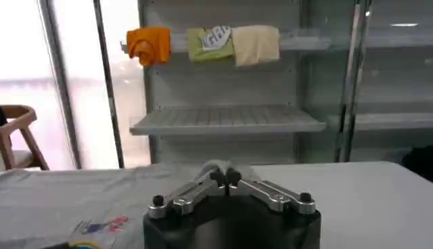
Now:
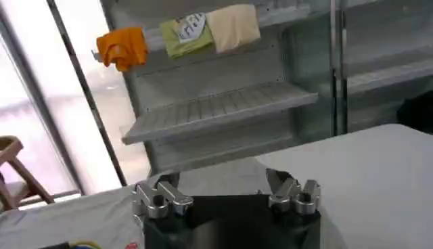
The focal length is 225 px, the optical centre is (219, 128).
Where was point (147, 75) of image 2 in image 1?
[166, 75]
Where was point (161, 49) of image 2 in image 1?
[184, 52]
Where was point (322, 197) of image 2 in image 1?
hidden
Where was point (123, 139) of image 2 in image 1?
[131, 128]
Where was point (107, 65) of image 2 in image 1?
[131, 57]
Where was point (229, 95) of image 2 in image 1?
[240, 109]
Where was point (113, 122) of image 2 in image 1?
[125, 112]
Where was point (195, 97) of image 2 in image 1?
[207, 105]
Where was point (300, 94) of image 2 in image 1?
[308, 120]
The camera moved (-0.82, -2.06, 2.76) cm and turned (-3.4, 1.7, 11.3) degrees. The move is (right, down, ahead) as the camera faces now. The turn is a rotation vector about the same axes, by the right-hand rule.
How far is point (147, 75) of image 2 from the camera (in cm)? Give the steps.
In image 1: (166, 75)
Lens distortion: small
Without the rotation = (166, 75) rotated by (3.4, -1.7, -11.3) degrees = (147, 73)
Shift in y = 73 - 75 = -2 px, too small to triangulate
Depth: about 127.9 cm
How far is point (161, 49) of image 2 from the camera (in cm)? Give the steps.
In image 1: (184, 52)
Lens distortion: small
Without the rotation = (184, 52) rotated by (3.4, -1.7, -11.3) degrees = (160, 46)
Shift in y = 46 - 49 = -3 px, too small to triangulate
Depth: about 91.3 cm
